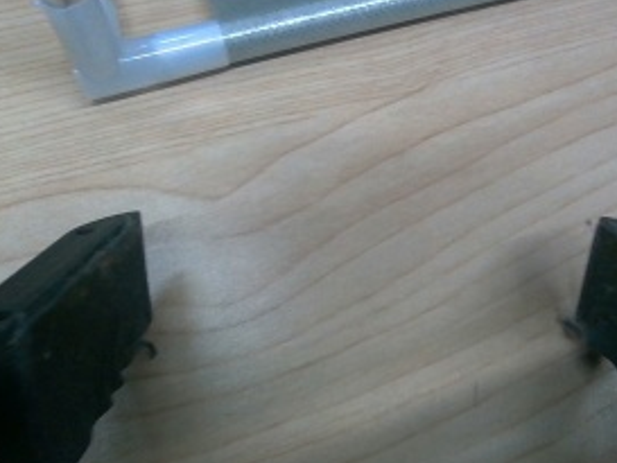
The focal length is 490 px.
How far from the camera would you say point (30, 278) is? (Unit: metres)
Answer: 0.066 metres
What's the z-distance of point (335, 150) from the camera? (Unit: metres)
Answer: 0.113 metres
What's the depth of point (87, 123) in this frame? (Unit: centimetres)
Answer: 11.8 centimetres
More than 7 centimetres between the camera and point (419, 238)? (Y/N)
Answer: Y
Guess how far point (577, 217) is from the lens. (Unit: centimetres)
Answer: 10.5 centimetres
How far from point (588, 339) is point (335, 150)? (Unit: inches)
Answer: 2.5 inches
